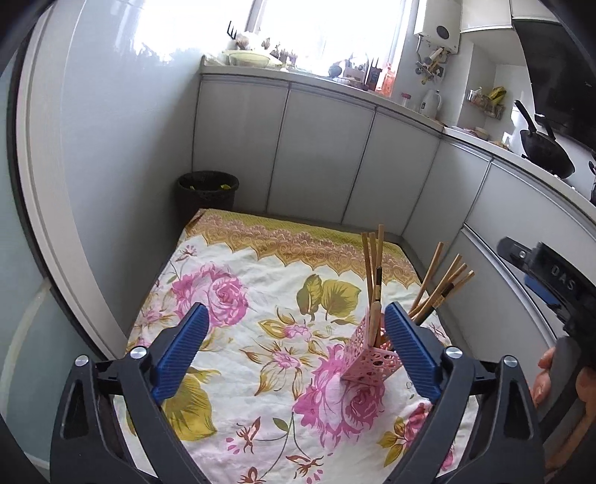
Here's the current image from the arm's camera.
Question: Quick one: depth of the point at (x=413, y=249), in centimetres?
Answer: about 116.7 centimetres

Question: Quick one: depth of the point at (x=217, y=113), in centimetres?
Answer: about 85.5 centimetres

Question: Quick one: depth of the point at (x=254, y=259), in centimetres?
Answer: about 48.9 centimetres

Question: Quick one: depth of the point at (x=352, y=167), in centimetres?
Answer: about 104.6 centimetres

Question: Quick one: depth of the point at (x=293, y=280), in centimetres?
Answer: about 46.9 centimetres

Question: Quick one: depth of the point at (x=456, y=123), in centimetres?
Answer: about 108.7 centimetres

